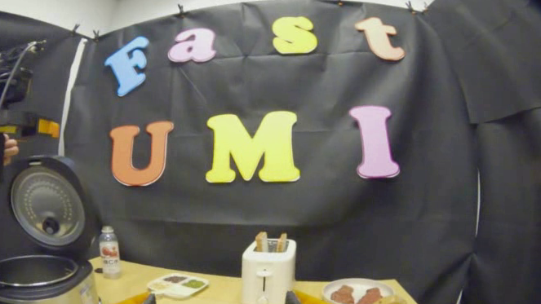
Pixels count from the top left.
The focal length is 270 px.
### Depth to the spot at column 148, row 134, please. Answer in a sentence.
The distance from the camera to the spot at column 148, row 134 comes out to 103.7cm.

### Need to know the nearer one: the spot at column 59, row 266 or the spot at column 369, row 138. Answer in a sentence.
Measured from the camera, the closer of the spot at column 59, row 266 and the spot at column 369, row 138 is the spot at column 59, row 266.

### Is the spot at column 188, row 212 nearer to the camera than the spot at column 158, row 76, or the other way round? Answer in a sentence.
The spot at column 158, row 76 and the spot at column 188, row 212 differ in depth, and the closer of them is the spot at column 188, row 212.

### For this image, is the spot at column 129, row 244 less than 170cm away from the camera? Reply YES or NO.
YES

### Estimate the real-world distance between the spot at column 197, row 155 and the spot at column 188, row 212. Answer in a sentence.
The 3D distance between the spot at column 197, row 155 and the spot at column 188, row 212 comes to 26.1cm.

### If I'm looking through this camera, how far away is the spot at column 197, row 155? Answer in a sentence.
The camera sees the spot at column 197, row 155 at a depth of 101.1cm.

